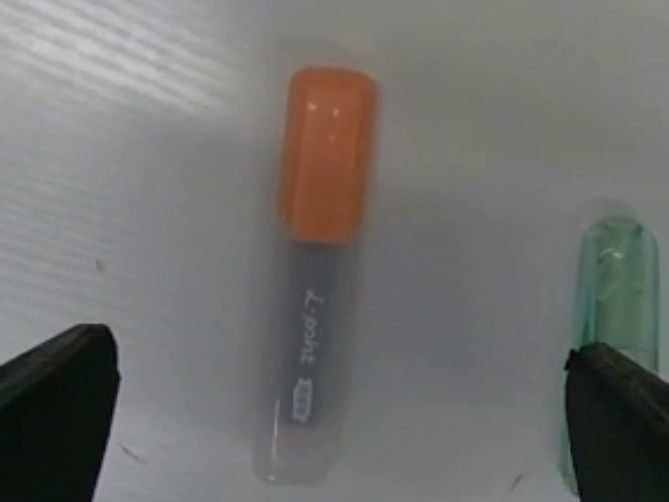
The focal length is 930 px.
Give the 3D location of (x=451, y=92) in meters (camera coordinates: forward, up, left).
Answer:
(0.258, 0.044, -0.033)

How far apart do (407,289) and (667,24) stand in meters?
0.11

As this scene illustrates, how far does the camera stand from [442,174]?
263 mm

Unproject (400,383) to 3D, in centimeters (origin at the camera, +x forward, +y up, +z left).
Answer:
(27.5, -4.0, -2.0)

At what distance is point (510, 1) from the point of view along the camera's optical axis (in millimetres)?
254

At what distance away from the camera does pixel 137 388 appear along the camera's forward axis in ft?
0.88

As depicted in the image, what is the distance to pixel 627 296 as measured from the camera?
264 millimetres

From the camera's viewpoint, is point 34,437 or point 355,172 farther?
point 355,172

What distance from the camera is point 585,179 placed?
0.873ft

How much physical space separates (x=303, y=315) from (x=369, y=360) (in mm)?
27

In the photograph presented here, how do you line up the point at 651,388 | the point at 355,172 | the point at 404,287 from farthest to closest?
the point at 404,287 → the point at 355,172 → the point at 651,388

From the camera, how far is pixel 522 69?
25.8cm

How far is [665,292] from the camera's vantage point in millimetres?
275

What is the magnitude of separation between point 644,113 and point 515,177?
4.2 cm

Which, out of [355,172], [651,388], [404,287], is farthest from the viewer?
[404,287]

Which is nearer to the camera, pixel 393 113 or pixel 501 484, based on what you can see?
pixel 393 113

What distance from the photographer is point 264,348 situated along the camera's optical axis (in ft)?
0.88

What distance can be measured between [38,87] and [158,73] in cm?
3.2

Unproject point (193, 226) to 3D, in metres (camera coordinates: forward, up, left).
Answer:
(0.261, 0.007, 0.039)

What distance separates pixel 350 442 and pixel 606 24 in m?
0.14

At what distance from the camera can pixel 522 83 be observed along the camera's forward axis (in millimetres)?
259

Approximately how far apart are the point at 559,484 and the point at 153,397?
0.419 feet

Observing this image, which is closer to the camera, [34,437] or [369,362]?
[34,437]
